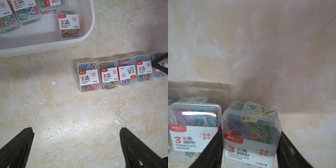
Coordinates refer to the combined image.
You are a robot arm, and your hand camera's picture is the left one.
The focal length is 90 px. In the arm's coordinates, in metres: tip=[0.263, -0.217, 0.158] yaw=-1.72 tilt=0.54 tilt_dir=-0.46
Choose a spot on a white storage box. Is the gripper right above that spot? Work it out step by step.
White storage box: at (25, 48)
Spot straight below the gripper: (64, 104)
Offset right in the picture ~ -0.071 m
Offset up in the picture ~ 0.108 m
Picture right, in the arm's axes = (cos(yaw), sin(yaw)) = (cos(-1.72), sin(-1.72)) = (-0.149, -0.989)
Picture up, in the arm's axes = (-sin(yaw), cos(yaw)) = (0.989, -0.149)
Move = offset right * picture right + offset up * picture up = -0.071 * (-0.149, -0.989) + 0.108 * (0.989, -0.149) = (0.117, 0.054) m
New position = tip + move = (0.263, -0.217) + (0.117, 0.054) = (0.380, -0.163) m
Distance to move = sqrt(0.117**2 + 0.054**2) = 0.129 m
Lined up (within 0.02 m)? 0.129 >= 0.02, so no
